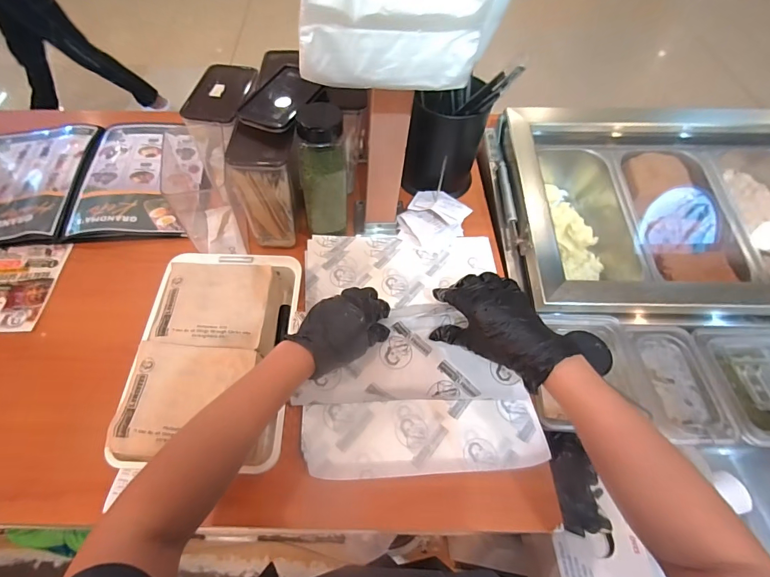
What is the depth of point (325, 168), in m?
0.556
